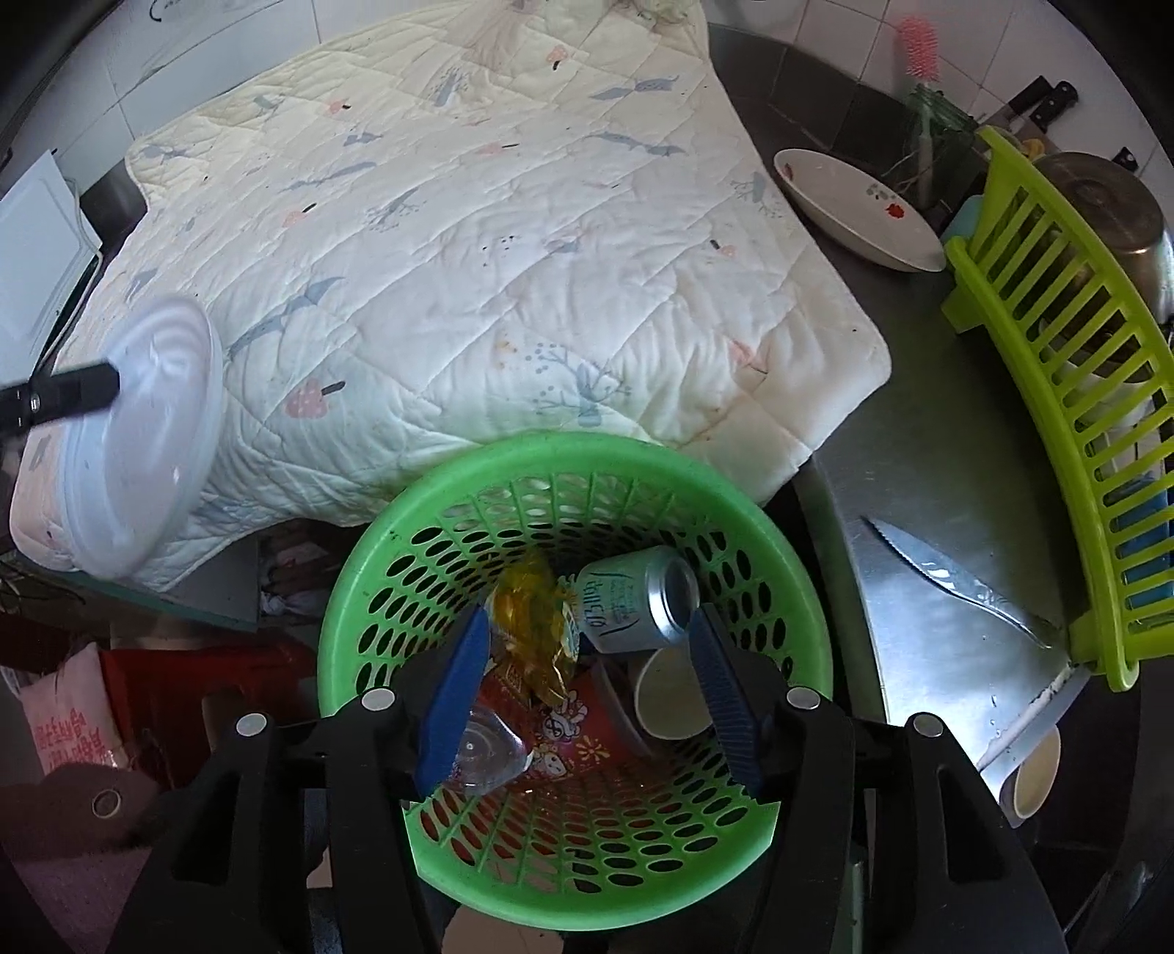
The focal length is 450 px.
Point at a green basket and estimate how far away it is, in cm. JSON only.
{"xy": [625, 846], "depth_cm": 22.0}
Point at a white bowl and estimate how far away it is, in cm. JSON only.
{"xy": [858, 210], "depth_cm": 32.0}
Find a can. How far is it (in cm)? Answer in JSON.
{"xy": [633, 601], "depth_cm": 26.0}
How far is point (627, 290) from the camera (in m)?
0.23
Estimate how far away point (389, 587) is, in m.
0.23
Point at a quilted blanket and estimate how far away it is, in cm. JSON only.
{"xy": [462, 227], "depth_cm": 25.2}
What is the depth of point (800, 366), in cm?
21.5
